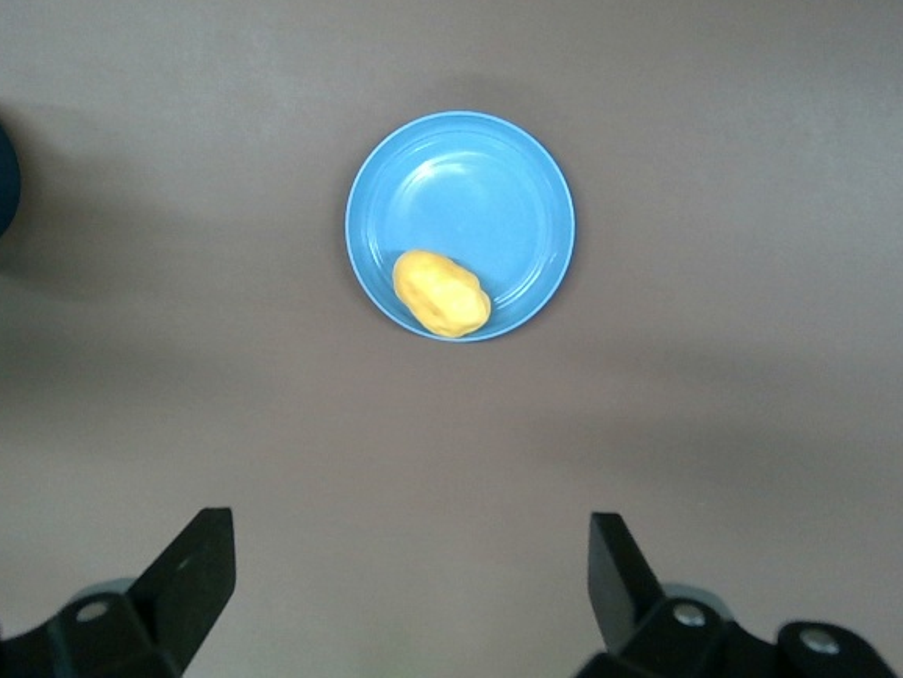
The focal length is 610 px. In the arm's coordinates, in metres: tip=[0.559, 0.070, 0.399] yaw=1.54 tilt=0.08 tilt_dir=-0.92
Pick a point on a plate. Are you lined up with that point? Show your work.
Plate: at (469, 186)
Going straight down, the gripper lands at: (465, 308)
Offset right in the picture ≈ 0.003 m
Offset up in the picture ≈ 0.101 m
Picture right, in the arm's axes = (cos(yaw), sin(yaw)) = (cos(1.54), sin(1.54)) = (0.031, 1.000)
Picture up, in the arm's axes = (-sin(yaw), cos(yaw)) = (-1.000, 0.031)
Move = offset right × picture right + offset up × picture up = 0.003 × (0.031, 1.000) + 0.101 × (-1.000, 0.031) = (-0.101, 0.006) m
New position = tip + move = (0.559, 0.070) + (-0.101, 0.006) = (0.458, 0.076) m
Length of the move = √((-0.101)² + 0.006²) = 0.101 m
Lined up (within 0.02 m)? 0.101 ≥ 0.02, so no
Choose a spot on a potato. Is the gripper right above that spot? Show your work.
Potato: at (441, 294)
Going straight down, the gripper lands at: (465, 308)
Offset right in the picture ≈ -0.019 m
Offset up in the picture ≈ 0.011 m
Picture right, in the arm's axes = (cos(yaw), sin(yaw)) = (cos(1.54), sin(1.54)) = (0.031, 1.000)
Picture up, in the arm's axes = (-sin(yaw), cos(yaw)) = (-1.000, 0.031)
Move = offset right × picture right + offset up × picture up = -0.019 × (0.031, 1.000) + 0.011 × (-1.000, 0.031) = (-0.012, -0.019) m
New position = tip + move = (0.559, 0.070) + (-0.012, -0.019) = (0.547, 0.051) m
Length of the move = √((-0.012)² + (-0.019)²) = 0.022 m
Lined up (within 0.02 m)? 0.022 ≥ 0.02, so no
